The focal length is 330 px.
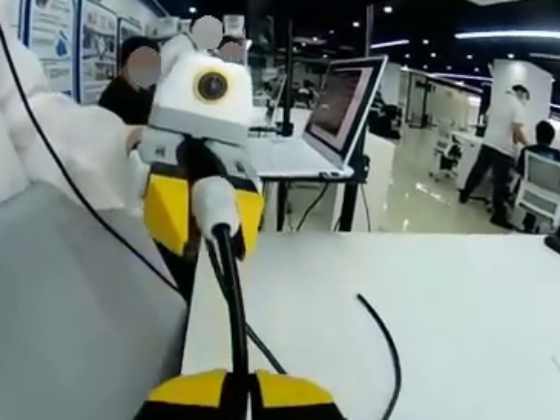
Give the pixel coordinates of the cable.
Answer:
(233,304)

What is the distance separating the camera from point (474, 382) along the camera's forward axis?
32.7 cm

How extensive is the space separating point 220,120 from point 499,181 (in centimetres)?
364.7

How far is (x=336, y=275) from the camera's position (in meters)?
0.556

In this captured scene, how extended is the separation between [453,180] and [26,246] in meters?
4.516

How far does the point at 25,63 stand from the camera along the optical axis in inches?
10.31

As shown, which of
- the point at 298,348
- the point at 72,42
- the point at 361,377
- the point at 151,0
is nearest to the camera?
the point at 361,377

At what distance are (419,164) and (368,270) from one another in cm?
481.5

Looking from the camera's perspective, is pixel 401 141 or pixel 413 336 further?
pixel 401 141

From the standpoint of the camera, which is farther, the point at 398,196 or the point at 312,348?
the point at 398,196

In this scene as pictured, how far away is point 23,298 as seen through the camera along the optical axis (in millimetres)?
178

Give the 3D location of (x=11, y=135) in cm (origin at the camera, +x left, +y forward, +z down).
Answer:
(26.4, 23.3, -8.0)

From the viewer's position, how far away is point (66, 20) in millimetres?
1724

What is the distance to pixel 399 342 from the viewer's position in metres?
0.405

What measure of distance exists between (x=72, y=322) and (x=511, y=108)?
385.9 centimetres

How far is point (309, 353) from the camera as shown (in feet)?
1.250

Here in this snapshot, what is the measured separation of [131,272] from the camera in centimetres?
33.2

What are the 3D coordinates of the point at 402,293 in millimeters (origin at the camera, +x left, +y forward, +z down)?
(-214, 514, 140)
